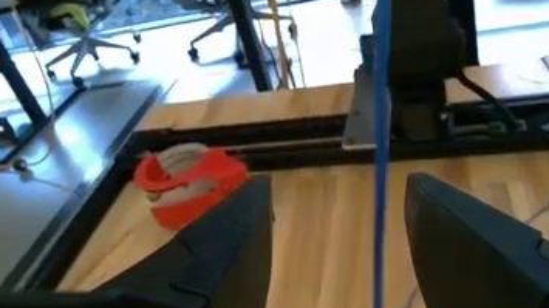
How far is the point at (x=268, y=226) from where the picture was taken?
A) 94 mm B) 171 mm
A

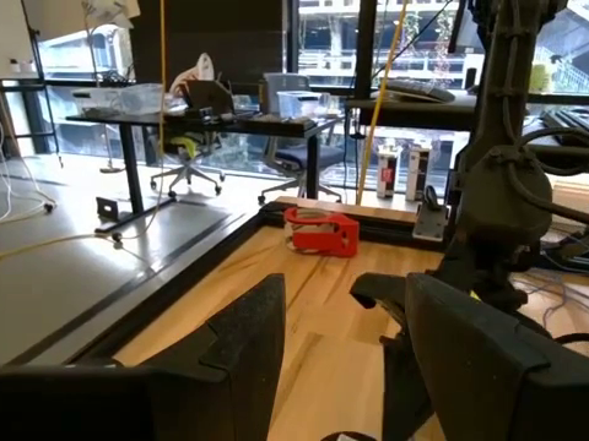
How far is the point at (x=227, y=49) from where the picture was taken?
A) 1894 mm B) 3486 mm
B

